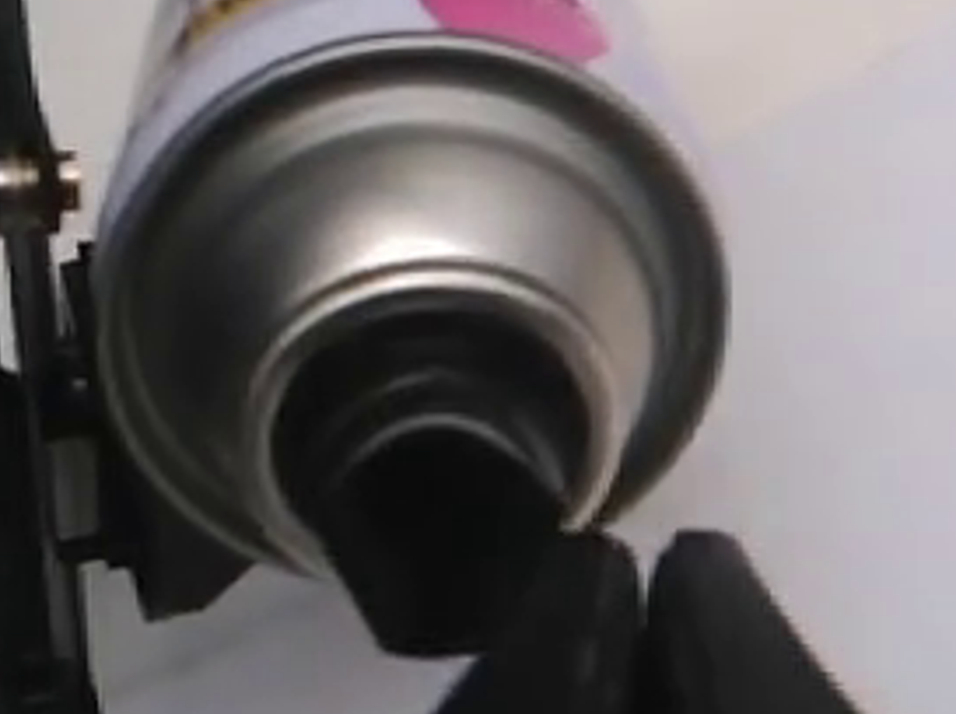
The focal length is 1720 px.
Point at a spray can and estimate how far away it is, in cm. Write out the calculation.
Location: (414, 285)
Edge pixels: (98, 318), (710, 216)
Span in pixels = sqrt((710 - 98)**2 + (318 - 216)**2) = 620 px
True span ~ 5.7 cm
Depth = focal length * true span / span in pixels = 1720 * 5.7 / 620 = 15.8 cm
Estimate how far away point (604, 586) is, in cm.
10.6
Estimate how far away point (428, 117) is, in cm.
15.2
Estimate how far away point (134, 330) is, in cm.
15.9
